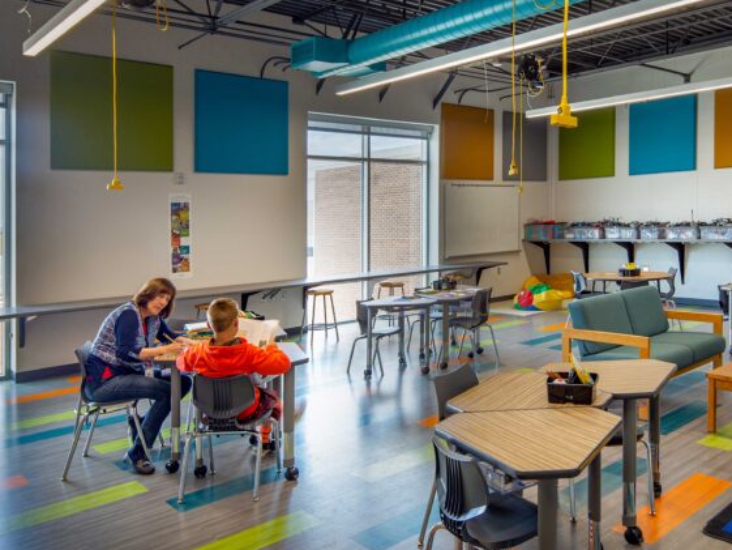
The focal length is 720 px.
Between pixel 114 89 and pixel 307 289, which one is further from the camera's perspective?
pixel 307 289

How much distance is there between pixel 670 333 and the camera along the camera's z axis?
6425 millimetres

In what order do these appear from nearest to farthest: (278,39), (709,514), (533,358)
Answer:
(709,514)
(533,358)
(278,39)

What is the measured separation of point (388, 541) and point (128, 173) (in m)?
6.19

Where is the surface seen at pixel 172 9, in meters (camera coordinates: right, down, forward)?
(-2.09, -2.95, 8.72)

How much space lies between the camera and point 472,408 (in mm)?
3221

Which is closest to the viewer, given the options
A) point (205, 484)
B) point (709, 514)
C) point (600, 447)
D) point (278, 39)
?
point (600, 447)

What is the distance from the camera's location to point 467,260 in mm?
12655

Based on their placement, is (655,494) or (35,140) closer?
(655,494)

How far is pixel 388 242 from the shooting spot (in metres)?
11.6

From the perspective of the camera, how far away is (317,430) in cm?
565

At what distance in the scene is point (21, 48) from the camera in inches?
312

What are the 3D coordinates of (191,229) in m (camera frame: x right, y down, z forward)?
(-2.03, -0.53, 9.13)

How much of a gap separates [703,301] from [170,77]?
8.68m

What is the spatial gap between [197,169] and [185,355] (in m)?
5.07

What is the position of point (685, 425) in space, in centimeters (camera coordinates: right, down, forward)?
(243, 114, 515)

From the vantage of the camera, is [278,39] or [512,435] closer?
[512,435]

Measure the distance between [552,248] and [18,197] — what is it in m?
9.19

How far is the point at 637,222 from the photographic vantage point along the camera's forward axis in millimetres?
12015

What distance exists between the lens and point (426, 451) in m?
4.99

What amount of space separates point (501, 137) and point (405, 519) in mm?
10280

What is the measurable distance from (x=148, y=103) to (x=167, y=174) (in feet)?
2.61

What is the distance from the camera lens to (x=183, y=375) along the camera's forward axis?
5.23m
